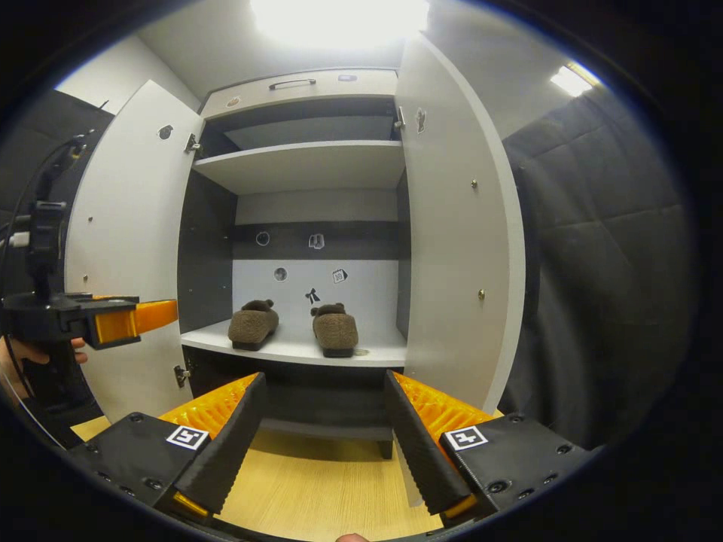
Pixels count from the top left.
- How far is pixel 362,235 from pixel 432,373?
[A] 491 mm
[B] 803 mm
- A
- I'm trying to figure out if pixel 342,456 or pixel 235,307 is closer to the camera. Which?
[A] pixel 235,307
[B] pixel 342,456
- B
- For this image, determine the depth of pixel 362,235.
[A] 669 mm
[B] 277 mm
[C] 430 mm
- A
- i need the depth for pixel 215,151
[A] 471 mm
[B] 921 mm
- A
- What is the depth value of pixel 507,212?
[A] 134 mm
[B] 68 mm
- A
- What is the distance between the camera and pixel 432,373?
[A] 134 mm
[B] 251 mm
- B
